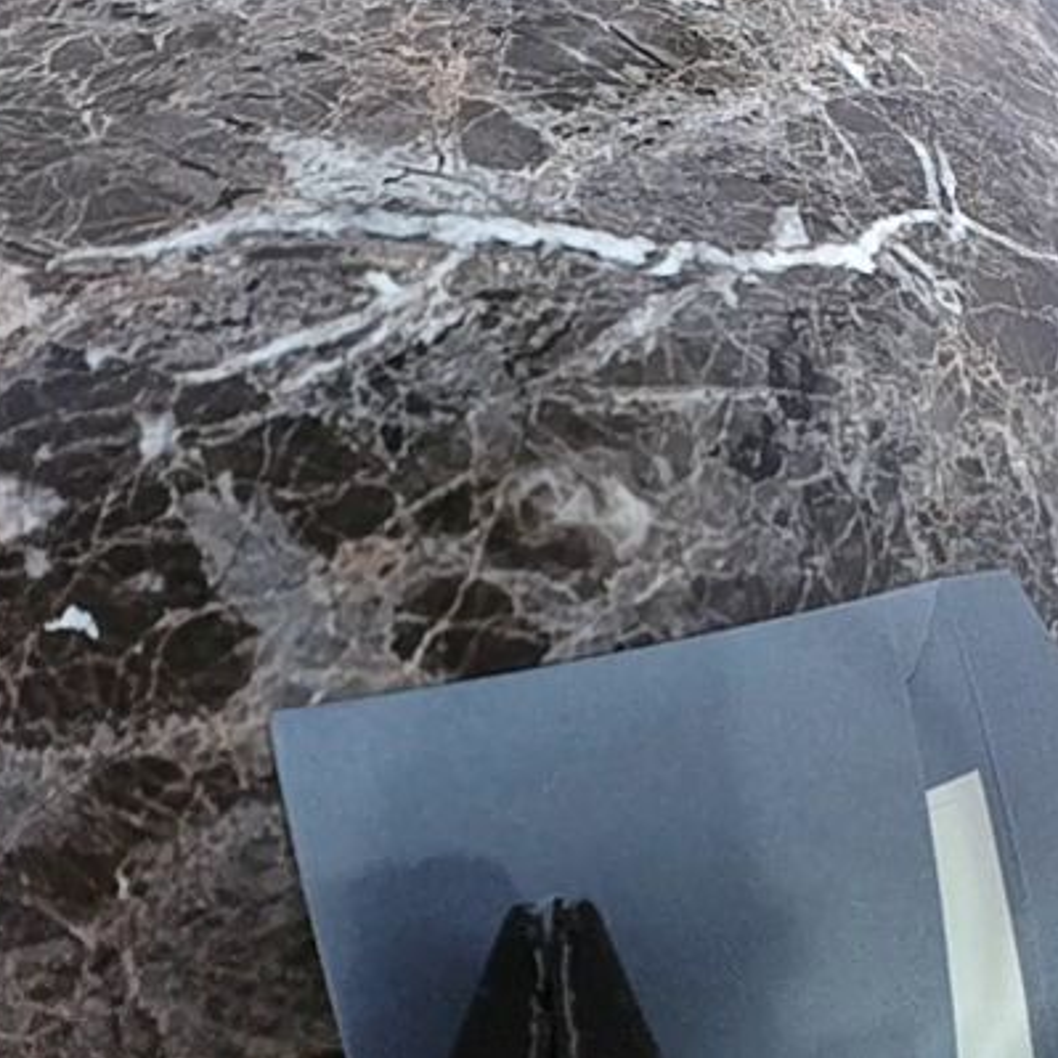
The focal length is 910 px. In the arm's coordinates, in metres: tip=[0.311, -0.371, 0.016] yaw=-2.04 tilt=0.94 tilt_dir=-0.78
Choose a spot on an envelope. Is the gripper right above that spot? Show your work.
Envelope: pixel (876, 857)
Going straight down, the gripper lands at: (532, 936)
Gap right in the picture ≈ 0.054 m
Gap up in the picture ≈ 0.007 m
Picture right, in the arm's axes = (cos(yaw), sin(yaw)) = (cos(-2.04), sin(-2.04)) = (-0.452, -0.892)
Picture up, in the arm's axes = (-sin(yaw), cos(yaw)) = (0.892, -0.452)
Move = gap right × picture right + gap up × picture up = 0.054 × (-0.452, -0.892) + 0.007 × (0.892, -0.452) = (-0.018, -0.051) m
Target = tip + move = (0.311, -0.371) + (-0.018, -0.051) = (0.293, -0.422) m
Length of the move = √((-0.018)² + (-0.051)²) = 0.054 m
Lined up (within 0.02 m)? 0.054 ≥ 0.02, so no
